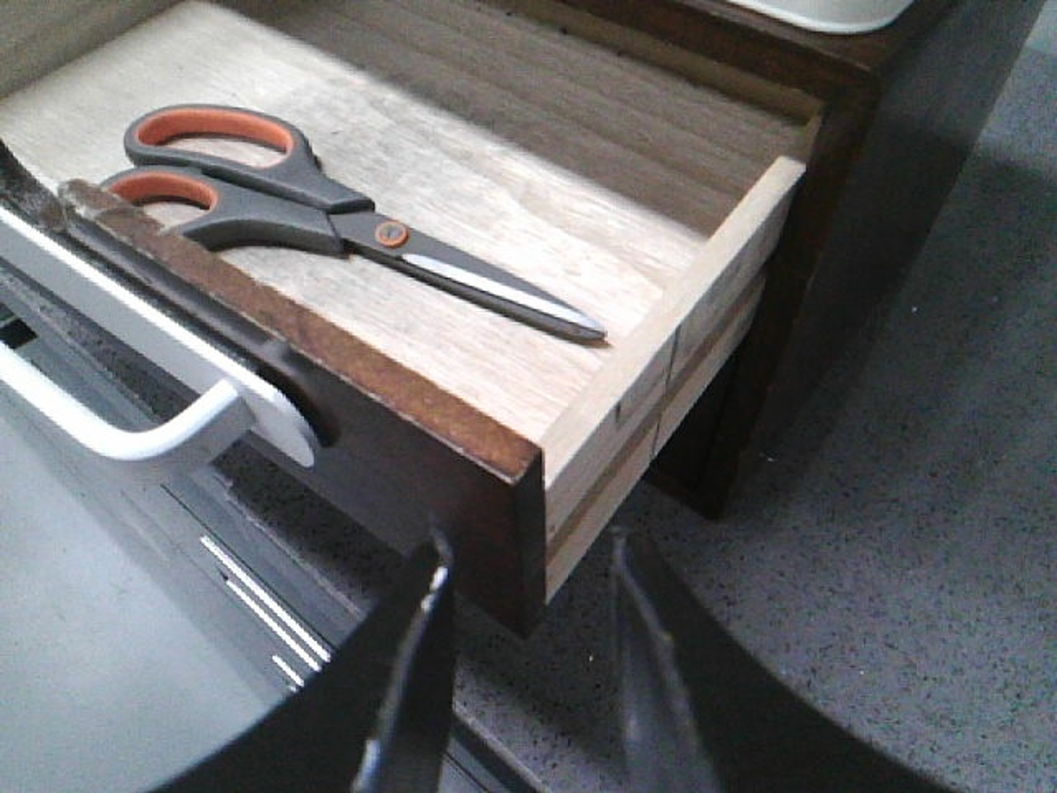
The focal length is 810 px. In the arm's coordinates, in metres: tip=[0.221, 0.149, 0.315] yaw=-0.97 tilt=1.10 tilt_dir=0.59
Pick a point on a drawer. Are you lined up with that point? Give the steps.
Drawer: pixel (415, 415)
Going straight down, the gripper lands at: (542, 774)
Error right in the picture ≈ -0.022 m
Error up in the picture ≈ 0.043 m
Picture right, in the arm's axes = (cos(yaw), sin(yaw)) = (cos(-0.97), sin(-0.97)) = (0.565, -0.825)
Picture up, in the arm's axes = (-sin(yaw), cos(yaw)) = (0.825, 0.565)
Move = error right * picture right + error up * picture up = -0.022 * (0.565, -0.825) + 0.043 * (0.825, 0.565) = (0.023, 0.042) m
Goal = tip + move = (0.221, 0.149) + (0.023, 0.042) = (0.244, 0.191) m
Distance to move = sqrt(0.023^2 + 0.042^2) = 0.048 m
Lined up (within 0.02 m)? 0.048 >= 0.02, so no
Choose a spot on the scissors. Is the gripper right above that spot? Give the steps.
Scissors: pixel (332, 205)
Going straight down, the gripper lands at: (542, 774)
Error right in the picture ≈ -0.065 m
Error up in the picture ≈ 0.177 m
Picture right, in the arm's axes = (cos(yaw), sin(yaw)) = (cos(-0.97), sin(-0.97)) = (0.565, -0.825)
Picture up, in the arm's axes = (-sin(yaw), cos(yaw)) = (0.825, 0.565)
Move = error right * picture right + error up * picture up = -0.065 * (0.565, -0.825) + 0.177 * (0.825, 0.565) = (0.109, 0.154) m
Goal = tip + move = (0.221, 0.149) + (0.109, 0.154) = (0.330, 0.303) m
Distance to move = sqrt(0.109^2 + 0.154^2) = 0.189 m
Lined up (within 0.02 m)? 0.189 >= 0.02, so no
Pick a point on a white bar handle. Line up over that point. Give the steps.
White bar handle: pixel (126, 443)
Going straight down, the gripper lands at: (542, 774)
Error right in the picture ≈ -0.089 m
Error up in the picture ≈ 0.057 m
Picture right, in the arm's axes = (cos(yaw), sin(yaw)) = (cos(-0.97), sin(-0.97)) = (0.565, -0.825)
Picture up, in the arm's axes = (-sin(yaw), cos(yaw)) = (0.825, 0.565)
Move = error right * picture right + error up * picture up = -0.089 * (0.565, -0.825) + 0.057 * (0.825, 0.565) = (-0.003, 0.106) m
Goal = tip + move = (0.221, 0.149) + (-0.003, 0.106) = (0.218, 0.255) m
Distance to move = sqrt((-0.003)^2 + 0.106^2) = 0.106 m
Lined up before moving (within 0.02 m)? 0.106 >= 0.02, so no
